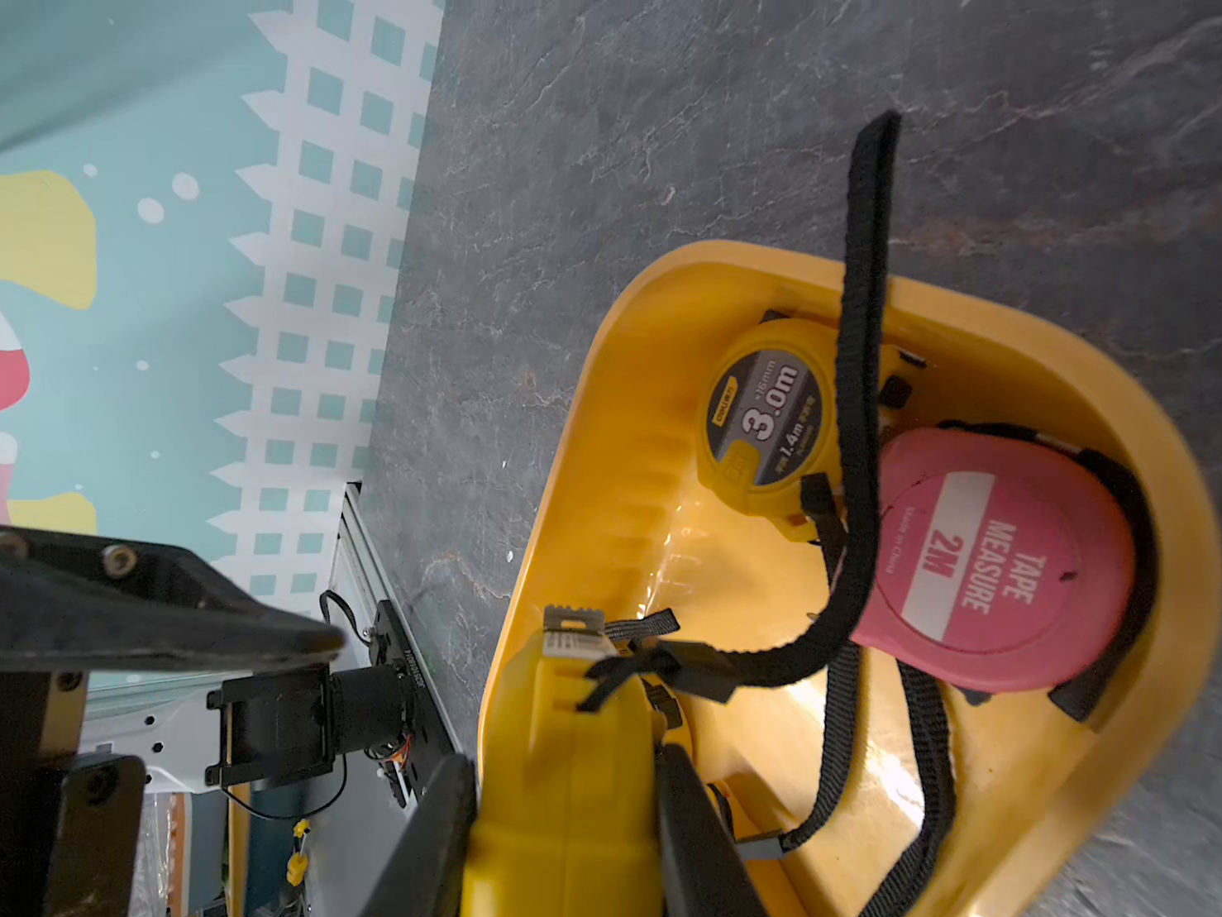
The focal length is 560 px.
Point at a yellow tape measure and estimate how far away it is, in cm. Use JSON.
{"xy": [560, 825], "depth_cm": 7.7}
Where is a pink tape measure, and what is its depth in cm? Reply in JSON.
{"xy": [995, 560], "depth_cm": 13.4}
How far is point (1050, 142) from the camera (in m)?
0.15
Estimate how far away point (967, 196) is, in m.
0.17
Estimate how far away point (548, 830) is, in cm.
7.7
